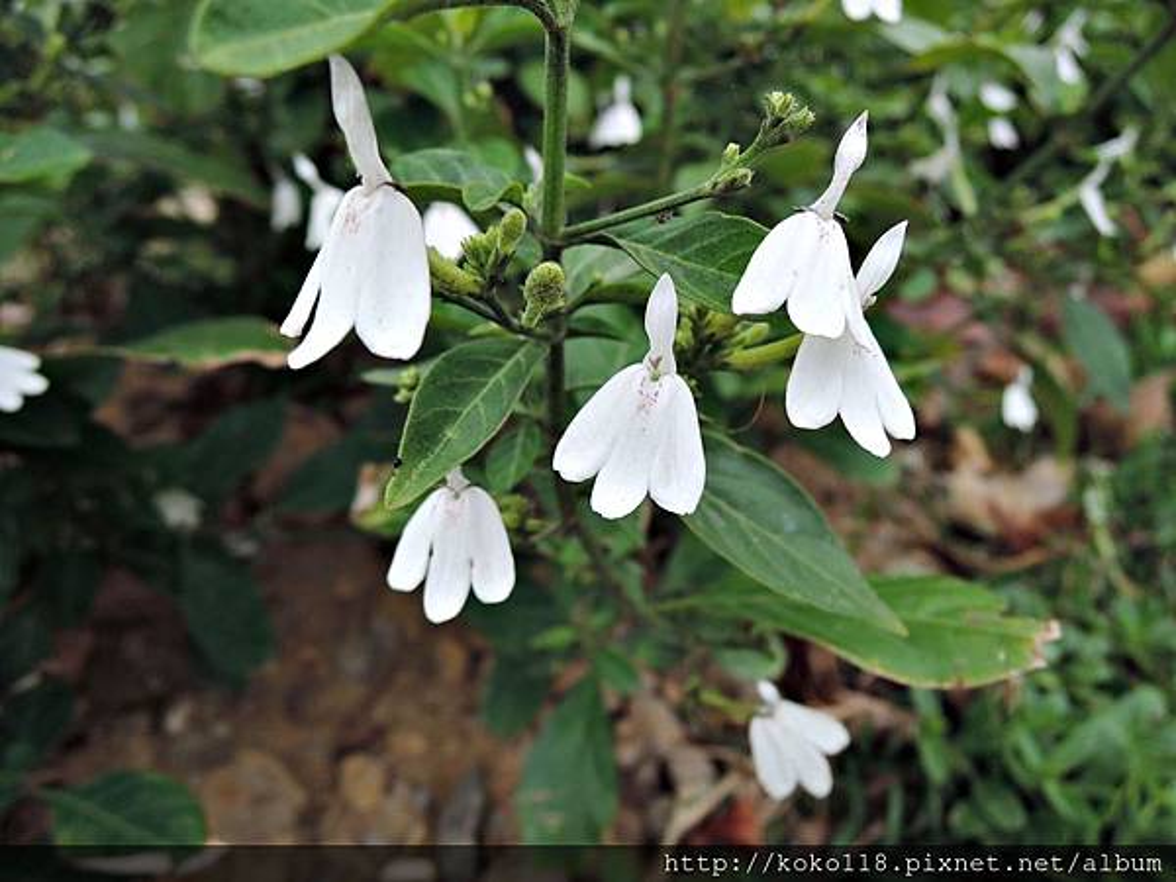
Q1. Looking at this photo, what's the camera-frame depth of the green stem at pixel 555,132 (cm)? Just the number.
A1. 27

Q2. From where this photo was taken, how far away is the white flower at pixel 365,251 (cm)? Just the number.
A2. 26

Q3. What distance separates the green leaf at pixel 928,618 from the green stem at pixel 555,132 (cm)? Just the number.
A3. 14

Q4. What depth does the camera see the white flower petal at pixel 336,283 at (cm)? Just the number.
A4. 26

